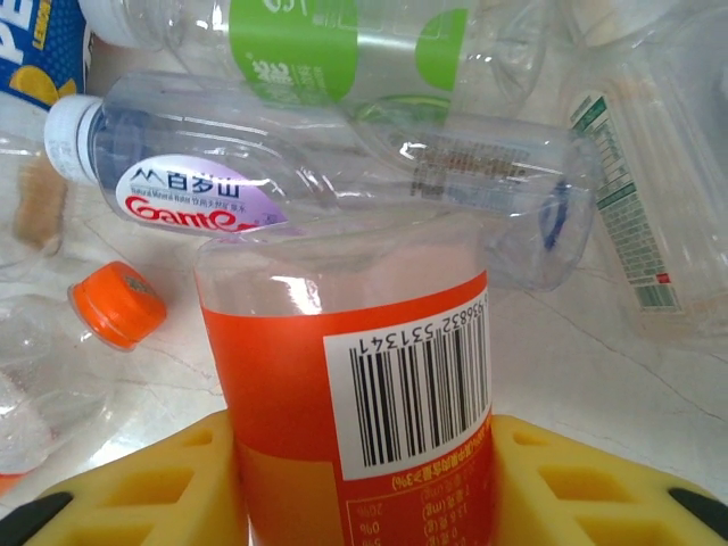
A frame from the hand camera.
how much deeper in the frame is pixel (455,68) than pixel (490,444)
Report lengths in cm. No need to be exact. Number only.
5

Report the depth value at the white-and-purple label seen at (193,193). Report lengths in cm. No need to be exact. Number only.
14

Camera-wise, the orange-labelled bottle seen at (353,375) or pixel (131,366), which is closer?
orange-labelled bottle seen at (353,375)

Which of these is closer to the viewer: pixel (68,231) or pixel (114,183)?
pixel (114,183)

